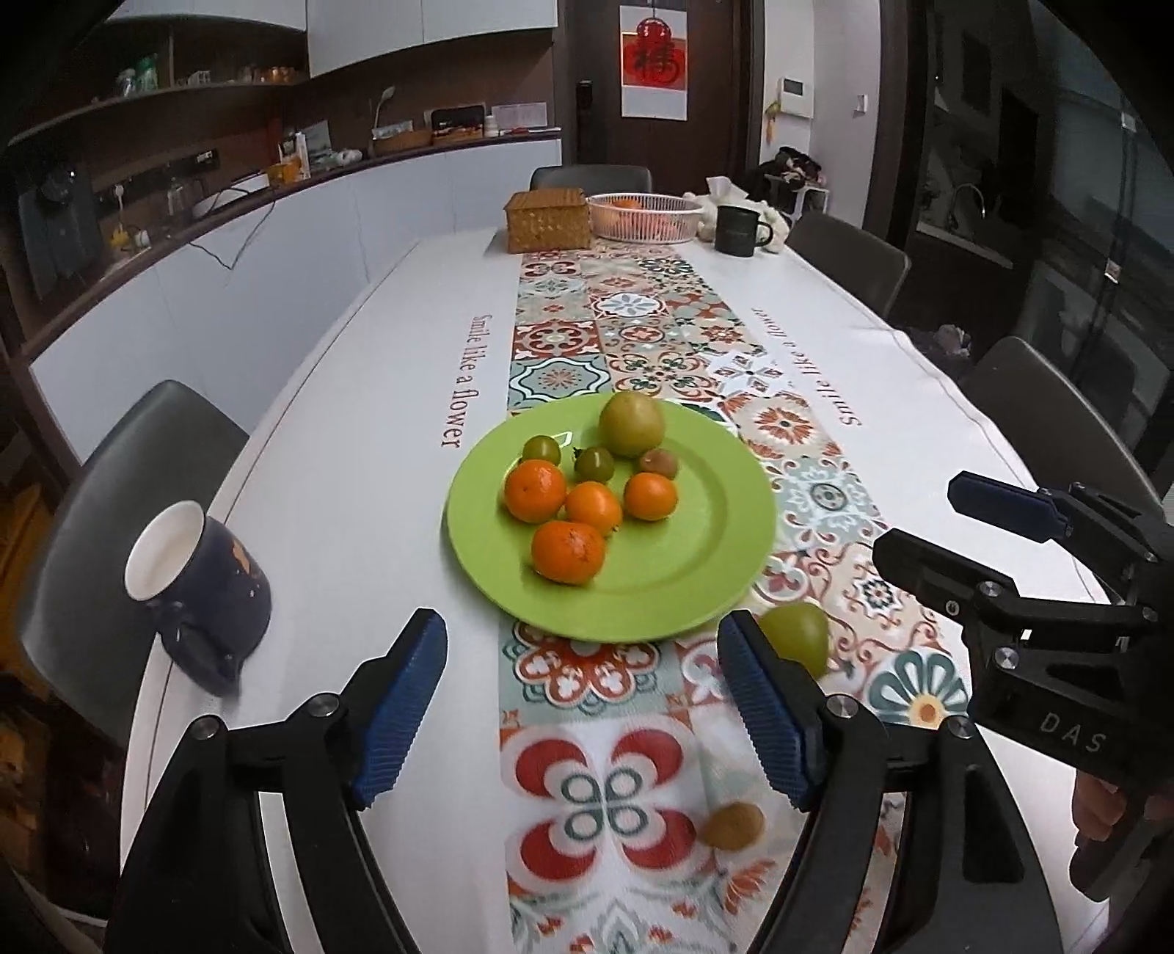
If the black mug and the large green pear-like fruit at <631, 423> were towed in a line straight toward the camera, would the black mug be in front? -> No.
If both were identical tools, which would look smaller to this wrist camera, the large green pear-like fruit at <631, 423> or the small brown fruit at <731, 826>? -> The large green pear-like fruit.
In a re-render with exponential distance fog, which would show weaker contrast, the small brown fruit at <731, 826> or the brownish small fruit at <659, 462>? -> The brownish small fruit.
